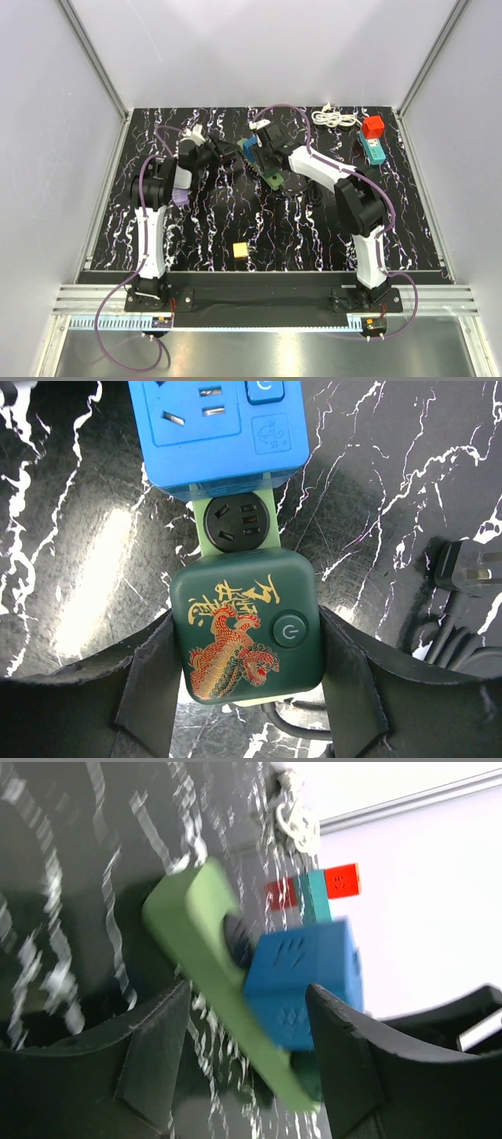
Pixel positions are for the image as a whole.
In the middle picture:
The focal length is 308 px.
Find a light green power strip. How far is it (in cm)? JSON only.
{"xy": [238, 523], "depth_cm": 16.9}
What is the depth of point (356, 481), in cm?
20.7
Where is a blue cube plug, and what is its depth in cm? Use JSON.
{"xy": [215, 428], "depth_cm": 10.8}
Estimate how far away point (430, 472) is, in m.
0.21
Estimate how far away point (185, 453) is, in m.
0.11
